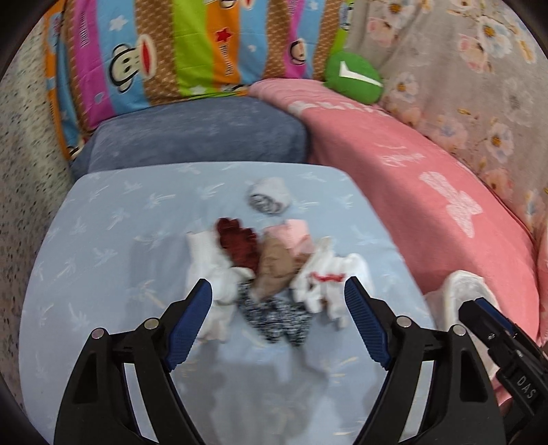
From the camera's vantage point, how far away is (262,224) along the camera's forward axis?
0.316m

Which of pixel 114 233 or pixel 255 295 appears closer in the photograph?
pixel 255 295

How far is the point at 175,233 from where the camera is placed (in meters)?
0.277

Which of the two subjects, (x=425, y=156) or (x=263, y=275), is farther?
(x=425, y=156)

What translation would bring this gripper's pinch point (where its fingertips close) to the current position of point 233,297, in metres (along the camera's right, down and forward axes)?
(-0.049, 0.046, 0.086)

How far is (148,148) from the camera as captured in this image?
429 millimetres

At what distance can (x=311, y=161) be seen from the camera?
72.0cm

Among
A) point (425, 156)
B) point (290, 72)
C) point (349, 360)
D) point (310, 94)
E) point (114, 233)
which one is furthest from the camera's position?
point (290, 72)

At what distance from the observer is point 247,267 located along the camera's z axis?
0.223m

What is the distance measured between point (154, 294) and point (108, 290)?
7.3cm

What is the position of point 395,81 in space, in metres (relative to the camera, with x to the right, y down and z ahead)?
(0.627, -0.768, 0.815)

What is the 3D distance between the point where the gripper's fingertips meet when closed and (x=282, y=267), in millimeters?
102

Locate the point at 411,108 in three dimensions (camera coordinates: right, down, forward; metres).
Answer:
(0.702, -0.612, 0.825)

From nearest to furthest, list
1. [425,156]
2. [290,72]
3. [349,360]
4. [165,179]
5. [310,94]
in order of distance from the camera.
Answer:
[349,360] < [165,179] < [425,156] < [310,94] < [290,72]

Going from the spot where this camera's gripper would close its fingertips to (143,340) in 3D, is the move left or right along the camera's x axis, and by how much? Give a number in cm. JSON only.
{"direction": "left", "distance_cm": 5.2}

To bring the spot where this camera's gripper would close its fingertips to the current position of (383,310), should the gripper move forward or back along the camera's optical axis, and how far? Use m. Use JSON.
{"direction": "back", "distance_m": 0.049}

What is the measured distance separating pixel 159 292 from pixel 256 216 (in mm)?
180

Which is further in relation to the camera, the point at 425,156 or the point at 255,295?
the point at 425,156

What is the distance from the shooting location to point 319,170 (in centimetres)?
45.2

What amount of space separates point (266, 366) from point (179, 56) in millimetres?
891

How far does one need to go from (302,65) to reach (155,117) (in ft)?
2.424

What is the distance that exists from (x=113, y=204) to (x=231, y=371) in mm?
333

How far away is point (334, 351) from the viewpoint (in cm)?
20.4

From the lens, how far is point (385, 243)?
1.098 ft

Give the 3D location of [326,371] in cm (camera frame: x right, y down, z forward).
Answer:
(5.2, 16.2, 18.7)

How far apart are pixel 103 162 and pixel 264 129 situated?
0.476 m

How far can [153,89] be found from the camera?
557 millimetres
